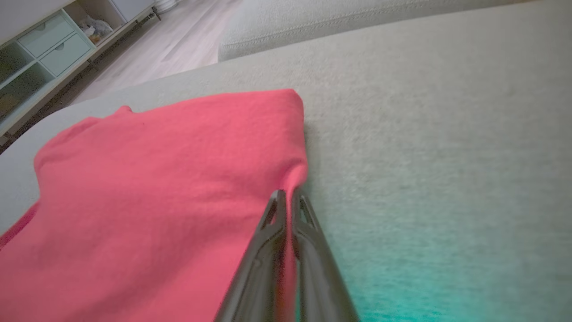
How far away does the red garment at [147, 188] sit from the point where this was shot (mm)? 108
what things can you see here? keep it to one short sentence a pinkish-red cloth, a grey couch, gripper jaws, a cabinet with drawers and a wood-look floor.
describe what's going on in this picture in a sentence a gripper's dark jaws are at the edge of a pinkish-red piece of fabric lying on a grey upholstered surface, with a cabinet and floor in the background.
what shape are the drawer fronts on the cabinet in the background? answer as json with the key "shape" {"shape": "rectangular"}
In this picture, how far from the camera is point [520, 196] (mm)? 92
